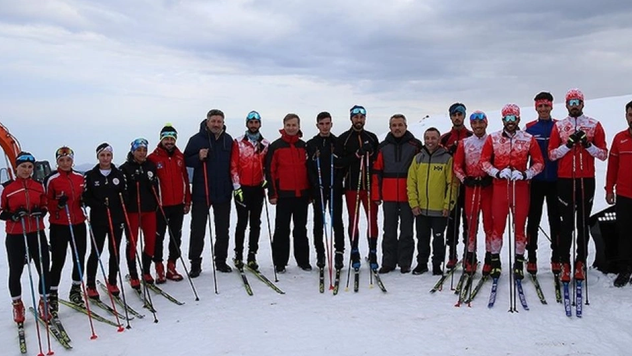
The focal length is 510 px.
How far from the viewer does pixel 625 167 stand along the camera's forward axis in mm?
5463

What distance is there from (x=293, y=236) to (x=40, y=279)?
124 inches

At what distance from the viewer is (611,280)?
5665 mm

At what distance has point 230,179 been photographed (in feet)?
23.4

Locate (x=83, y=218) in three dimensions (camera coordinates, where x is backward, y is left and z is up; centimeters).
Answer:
(-630, 280, -49)

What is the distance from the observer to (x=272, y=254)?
7087 millimetres

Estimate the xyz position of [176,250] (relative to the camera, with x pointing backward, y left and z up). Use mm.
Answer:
(-7308, 1971, -1030)

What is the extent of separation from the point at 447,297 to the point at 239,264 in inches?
120

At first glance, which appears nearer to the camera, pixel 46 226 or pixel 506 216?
pixel 506 216

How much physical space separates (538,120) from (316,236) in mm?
3346

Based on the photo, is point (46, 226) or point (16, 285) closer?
point (16, 285)

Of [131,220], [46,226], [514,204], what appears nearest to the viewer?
[514,204]

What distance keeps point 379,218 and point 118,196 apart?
6.92 m

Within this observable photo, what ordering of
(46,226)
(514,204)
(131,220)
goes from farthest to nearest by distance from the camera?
(46,226), (131,220), (514,204)

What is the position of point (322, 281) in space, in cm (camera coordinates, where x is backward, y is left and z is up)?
(-658, -9, -134)

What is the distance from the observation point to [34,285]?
321 inches

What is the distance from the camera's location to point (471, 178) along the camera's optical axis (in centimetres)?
596

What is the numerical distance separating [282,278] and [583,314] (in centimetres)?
380

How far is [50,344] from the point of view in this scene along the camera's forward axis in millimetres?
5609

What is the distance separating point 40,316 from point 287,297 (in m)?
2.90

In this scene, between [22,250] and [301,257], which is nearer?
[22,250]

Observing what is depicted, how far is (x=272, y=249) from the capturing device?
7209mm

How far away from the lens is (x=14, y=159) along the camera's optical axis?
13583 millimetres
